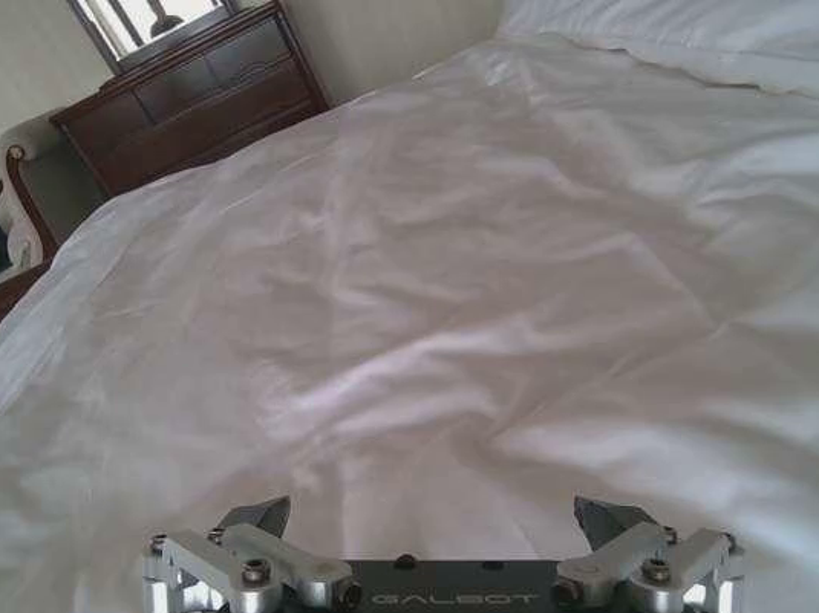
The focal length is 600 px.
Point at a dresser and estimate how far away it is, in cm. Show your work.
Location: (233, 84)
Edge pixels: (80, 155), (300, 52)
Span in pixels = sqrt((300 - 80)^2 + (155 - 52)^2) = 243 px
True span ≈ 112.3 cm
Distance from the camera = focal length * true span / span in pixels = 600 * 112.3 / 243 = 277.3 cm
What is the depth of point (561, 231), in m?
0.501
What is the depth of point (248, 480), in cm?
41.8
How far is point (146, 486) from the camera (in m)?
0.457
